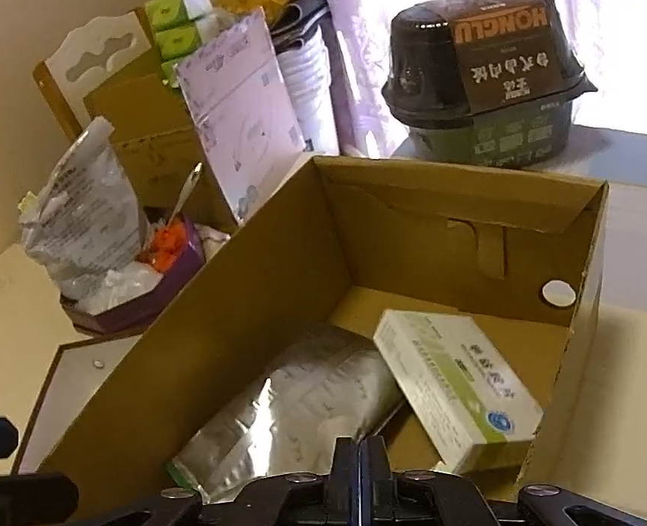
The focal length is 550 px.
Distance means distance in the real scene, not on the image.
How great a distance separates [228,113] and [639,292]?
0.952 meters

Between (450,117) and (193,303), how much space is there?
0.970 ft

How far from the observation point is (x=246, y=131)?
1231 millimetres

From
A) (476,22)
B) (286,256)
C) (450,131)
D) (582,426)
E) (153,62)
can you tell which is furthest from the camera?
(153,62)

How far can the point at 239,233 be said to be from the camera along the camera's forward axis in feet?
1.164

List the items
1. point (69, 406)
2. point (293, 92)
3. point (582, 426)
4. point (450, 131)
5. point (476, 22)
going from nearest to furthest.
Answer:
point (582, 426) < point (476, 22) < point (450, 131) < point (69, 406) < point (293, 92)

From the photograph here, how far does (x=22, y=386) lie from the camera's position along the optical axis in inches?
37.82

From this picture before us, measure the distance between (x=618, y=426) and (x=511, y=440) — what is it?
86mm

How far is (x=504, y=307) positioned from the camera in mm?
404

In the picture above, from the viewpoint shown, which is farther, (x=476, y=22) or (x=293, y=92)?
(x=293, y=92)

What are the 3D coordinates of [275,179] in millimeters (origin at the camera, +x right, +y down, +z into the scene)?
(-116, -201, 1343)

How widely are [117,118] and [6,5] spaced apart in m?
0.685

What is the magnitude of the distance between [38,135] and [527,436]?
1619 millimetres

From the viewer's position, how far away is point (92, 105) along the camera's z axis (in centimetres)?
110.5

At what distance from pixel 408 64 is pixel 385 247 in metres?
0.183

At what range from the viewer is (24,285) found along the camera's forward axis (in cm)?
125.3

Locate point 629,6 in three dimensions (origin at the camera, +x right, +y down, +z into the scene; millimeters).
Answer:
(747, -661, 1150)

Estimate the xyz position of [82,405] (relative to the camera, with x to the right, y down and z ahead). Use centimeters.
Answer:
(-39.1, 22.2, 82.6)

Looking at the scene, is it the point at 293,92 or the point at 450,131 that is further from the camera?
the point at 293,92

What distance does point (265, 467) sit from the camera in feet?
0.998

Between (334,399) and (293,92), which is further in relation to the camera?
(293,92)

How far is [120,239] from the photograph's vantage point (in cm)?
107.4

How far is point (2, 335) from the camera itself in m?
1.115
